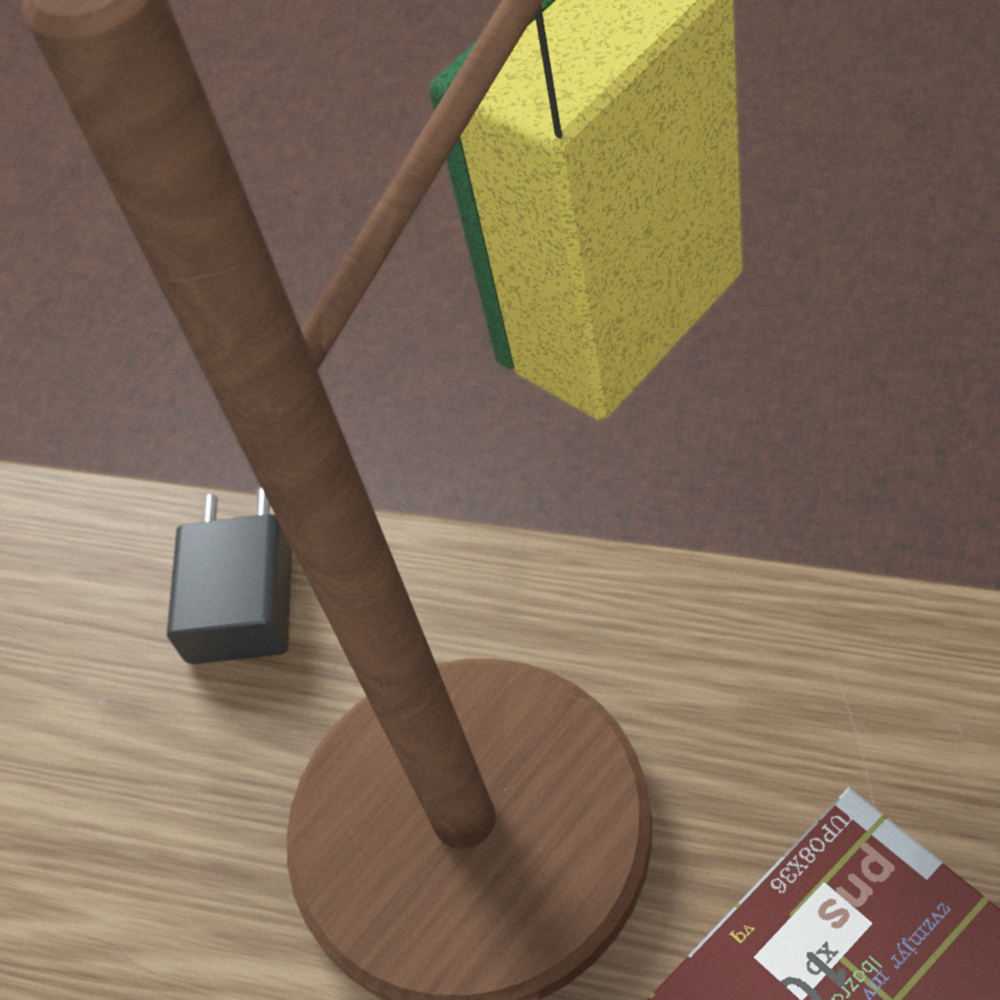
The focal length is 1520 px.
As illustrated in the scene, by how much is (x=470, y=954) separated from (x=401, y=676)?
11.1 cm

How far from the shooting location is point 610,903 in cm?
42.5

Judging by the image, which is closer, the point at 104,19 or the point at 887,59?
the point at 104,19

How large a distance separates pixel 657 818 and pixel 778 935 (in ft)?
0.32

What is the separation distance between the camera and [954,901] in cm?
35.4

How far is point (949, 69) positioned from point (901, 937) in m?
1.37

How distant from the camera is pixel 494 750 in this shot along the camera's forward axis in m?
0.46

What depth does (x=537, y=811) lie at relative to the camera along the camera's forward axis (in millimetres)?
444

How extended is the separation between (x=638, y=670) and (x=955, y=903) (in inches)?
5.76

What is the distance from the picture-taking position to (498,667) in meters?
0.47

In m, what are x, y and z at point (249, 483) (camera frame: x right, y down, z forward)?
(-0.230, -0.015, 1.395)

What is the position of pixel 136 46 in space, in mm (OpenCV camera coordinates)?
(-49, -61, 205)

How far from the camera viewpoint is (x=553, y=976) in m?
0.42

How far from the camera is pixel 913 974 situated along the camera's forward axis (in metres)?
0.35

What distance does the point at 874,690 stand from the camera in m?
0.46

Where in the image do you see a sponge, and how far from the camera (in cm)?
(604, 194), 33.6 cm

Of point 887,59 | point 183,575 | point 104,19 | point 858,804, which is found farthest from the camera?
point 887,59

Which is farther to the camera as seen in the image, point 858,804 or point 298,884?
point 298,884
